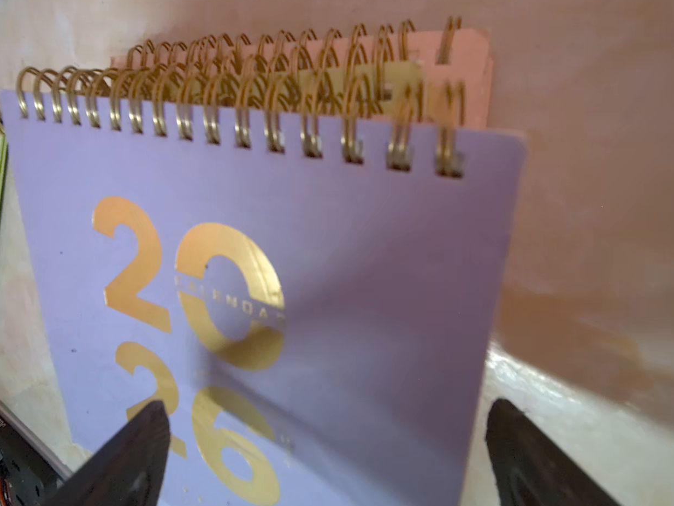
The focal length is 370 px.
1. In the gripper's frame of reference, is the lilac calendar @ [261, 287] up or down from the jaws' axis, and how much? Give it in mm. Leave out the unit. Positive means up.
33
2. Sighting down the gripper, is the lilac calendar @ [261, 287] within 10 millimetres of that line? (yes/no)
No.
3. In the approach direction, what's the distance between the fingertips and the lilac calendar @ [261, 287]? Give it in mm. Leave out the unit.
11
